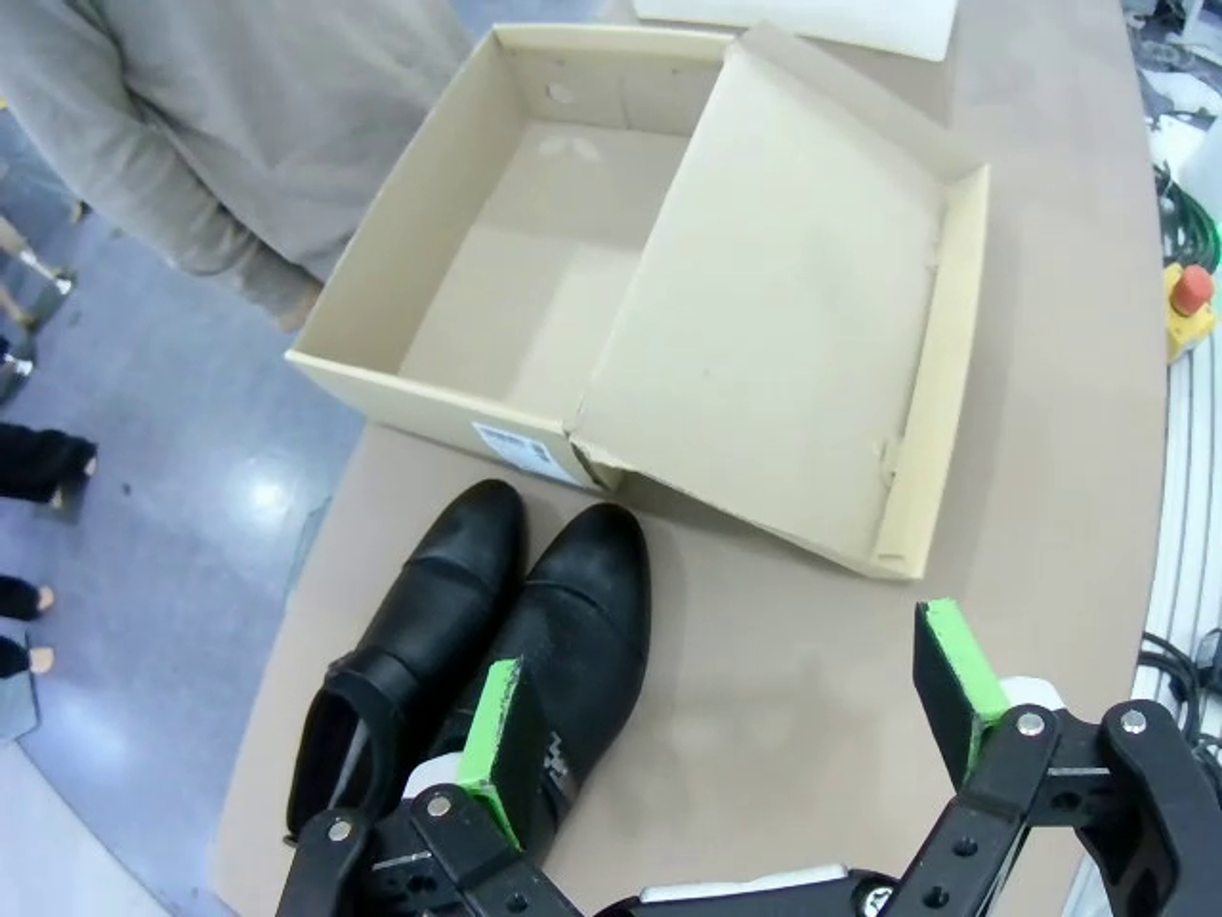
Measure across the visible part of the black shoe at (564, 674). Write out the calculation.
Real size: about 9.2 cm
Endpoints: (495, 636), (628, 711)
Size in the image = sqrt((628 - 495)^2 + (711 - 636)^2) = 153 px
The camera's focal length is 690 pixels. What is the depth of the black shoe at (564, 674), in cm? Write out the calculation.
Distance from the camera = focal length * real size / size in the image = 690 * 9.2 / 153 = 41.5 cm
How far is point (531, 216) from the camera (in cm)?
56.5
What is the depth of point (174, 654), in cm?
156.6
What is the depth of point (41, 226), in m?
2.592
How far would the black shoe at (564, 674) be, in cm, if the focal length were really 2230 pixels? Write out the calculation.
Distance from the camera = focal length * real size / size in the image = 2230 * 9.2 / 153 = 134.1 cm
